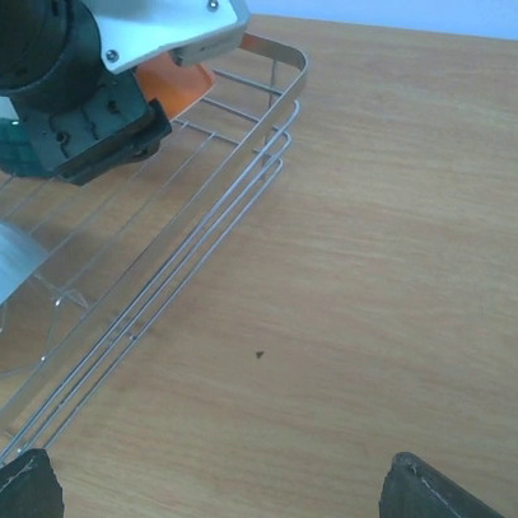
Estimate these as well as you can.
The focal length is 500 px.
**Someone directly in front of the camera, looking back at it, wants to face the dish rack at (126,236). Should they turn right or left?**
right

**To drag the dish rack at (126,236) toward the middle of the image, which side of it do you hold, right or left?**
right

